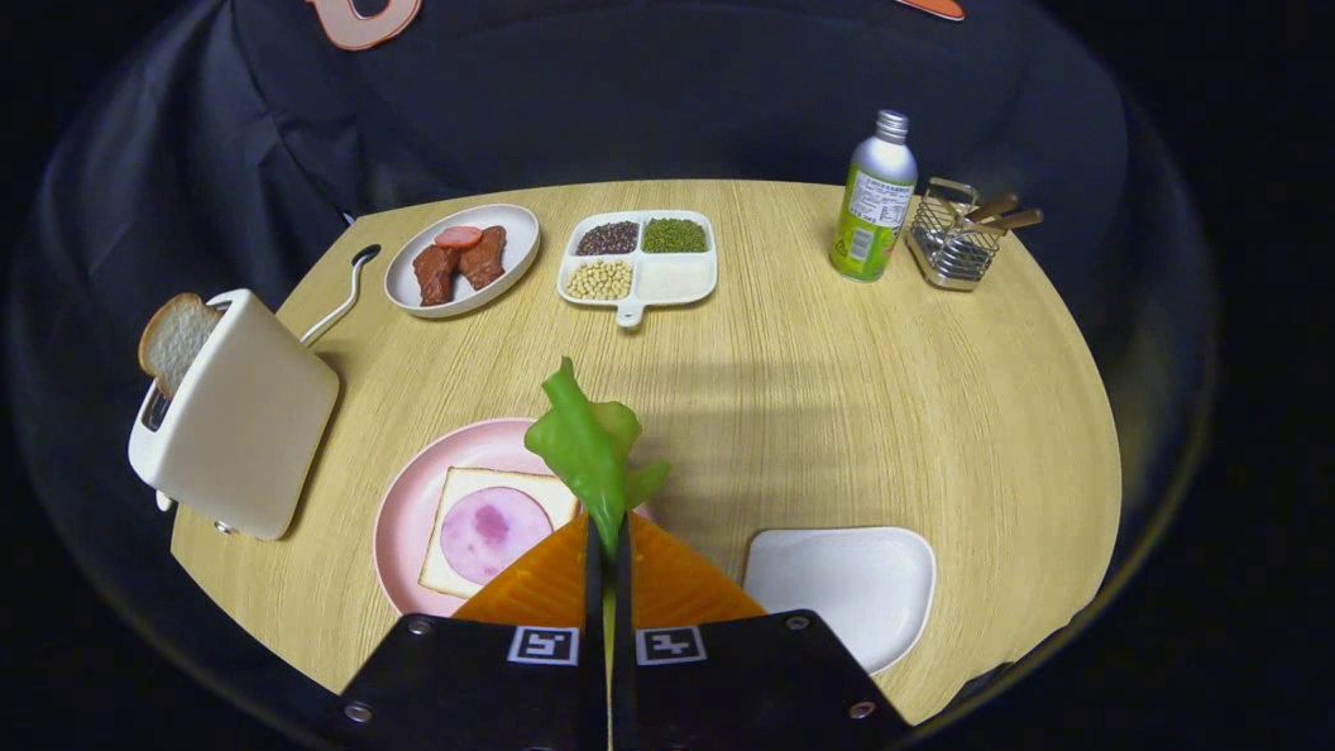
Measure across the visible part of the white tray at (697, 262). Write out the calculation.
Actual size ≈ 16.1 cm
Edges: (559, 273), (716, 264)
Size in pixels = √((716 - 559)² + (273 - 264)²) = 157 px
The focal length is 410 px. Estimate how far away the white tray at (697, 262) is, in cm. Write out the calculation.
Depth = focal length × actual size / size in pixels = 410 × 16.1 / 157 = 42.0 cm
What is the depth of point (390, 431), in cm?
34.8
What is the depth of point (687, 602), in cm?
8.4
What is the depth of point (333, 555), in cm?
26.6
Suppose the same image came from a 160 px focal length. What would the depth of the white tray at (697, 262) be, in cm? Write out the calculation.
Depth = focal length × actual size / size in pixels = 160 × 16.1 / 157 = 16.4 cm
